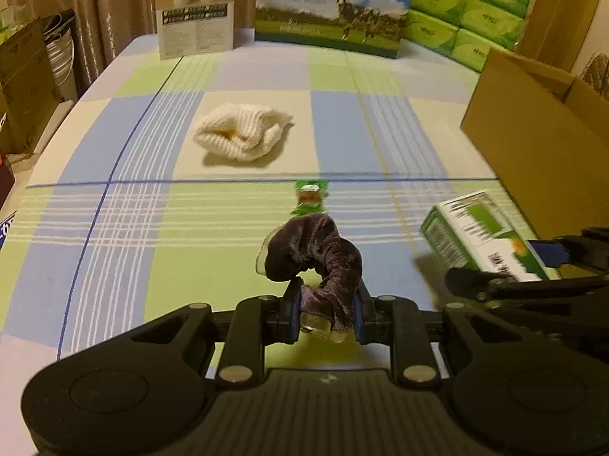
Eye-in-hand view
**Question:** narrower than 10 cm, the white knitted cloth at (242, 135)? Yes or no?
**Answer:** Yes.

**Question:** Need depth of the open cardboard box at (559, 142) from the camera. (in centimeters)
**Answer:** Approx. 24.1 cm.

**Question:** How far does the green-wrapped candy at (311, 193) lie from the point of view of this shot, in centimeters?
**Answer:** Approx. 27.6 cm.

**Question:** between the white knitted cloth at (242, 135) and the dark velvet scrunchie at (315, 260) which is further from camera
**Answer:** The white knitted cloth.

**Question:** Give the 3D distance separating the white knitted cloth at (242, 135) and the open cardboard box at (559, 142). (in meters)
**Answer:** Approx. 0.305 m.

